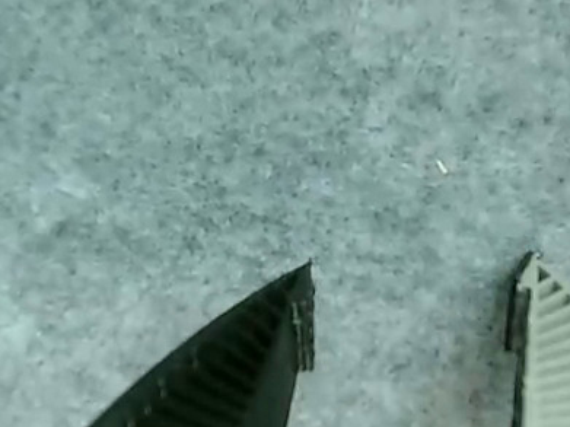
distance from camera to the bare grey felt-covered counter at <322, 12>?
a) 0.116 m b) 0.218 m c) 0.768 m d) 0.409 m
a
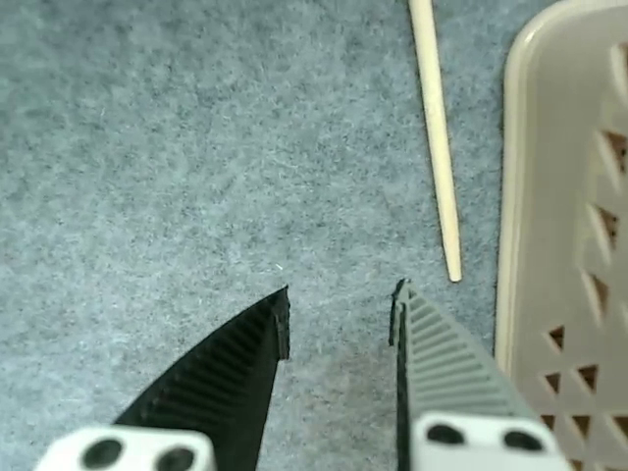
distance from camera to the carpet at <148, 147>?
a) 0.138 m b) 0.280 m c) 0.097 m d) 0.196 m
a
